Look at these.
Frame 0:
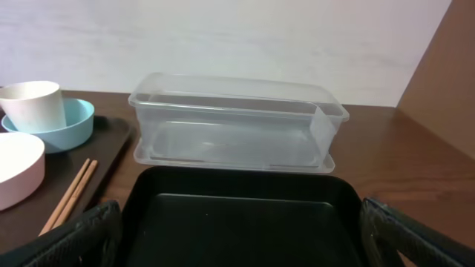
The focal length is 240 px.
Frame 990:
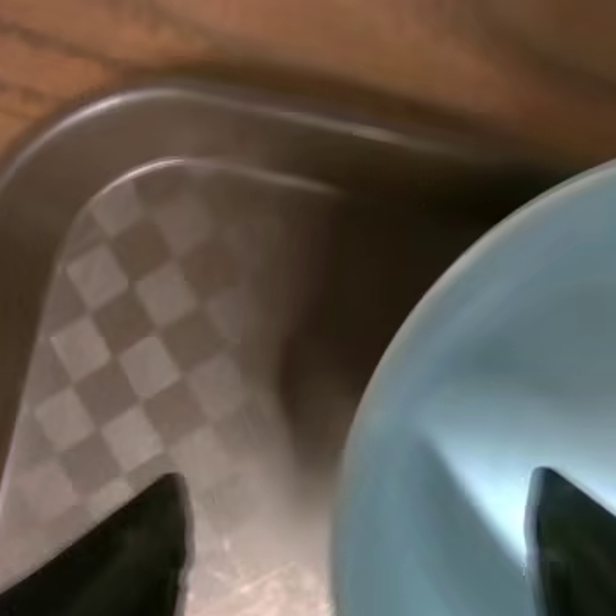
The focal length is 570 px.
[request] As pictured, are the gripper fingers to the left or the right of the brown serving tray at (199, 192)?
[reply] right
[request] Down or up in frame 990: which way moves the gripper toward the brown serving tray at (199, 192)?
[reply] up
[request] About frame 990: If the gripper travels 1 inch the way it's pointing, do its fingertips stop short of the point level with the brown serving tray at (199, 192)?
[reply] yep
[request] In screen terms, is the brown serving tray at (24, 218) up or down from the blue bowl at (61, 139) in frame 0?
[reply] down
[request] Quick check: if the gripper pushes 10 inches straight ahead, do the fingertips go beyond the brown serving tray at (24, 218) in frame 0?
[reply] yep
